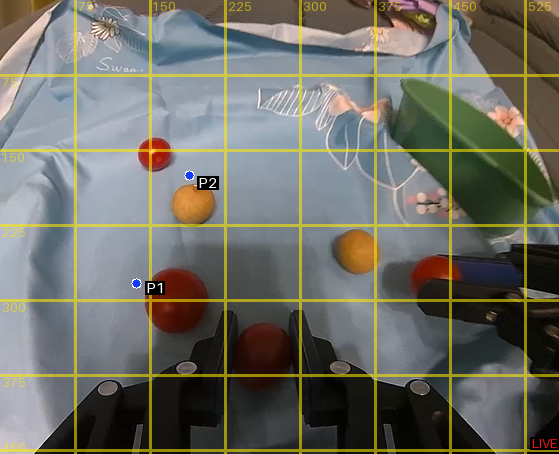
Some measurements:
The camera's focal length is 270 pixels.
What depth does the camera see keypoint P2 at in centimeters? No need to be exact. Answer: 19 cm
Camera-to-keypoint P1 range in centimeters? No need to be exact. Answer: 13 cm
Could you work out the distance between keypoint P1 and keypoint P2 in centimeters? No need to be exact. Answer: 9 cm
